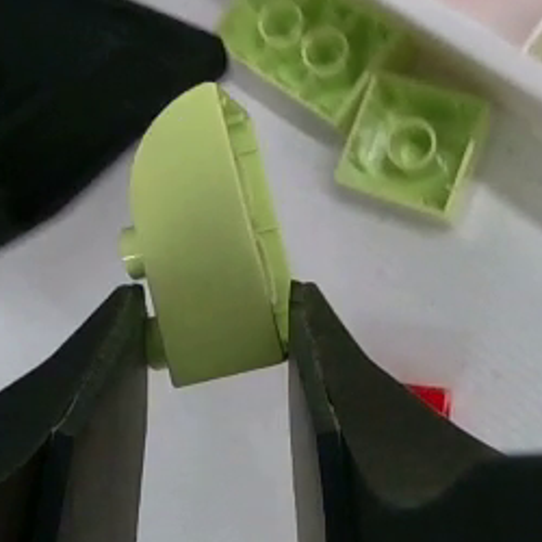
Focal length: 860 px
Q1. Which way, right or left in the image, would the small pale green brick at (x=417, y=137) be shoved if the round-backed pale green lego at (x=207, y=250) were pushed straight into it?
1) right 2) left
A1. 1)

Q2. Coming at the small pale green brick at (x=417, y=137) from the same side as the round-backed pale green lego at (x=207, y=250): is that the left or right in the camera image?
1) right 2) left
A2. 2)

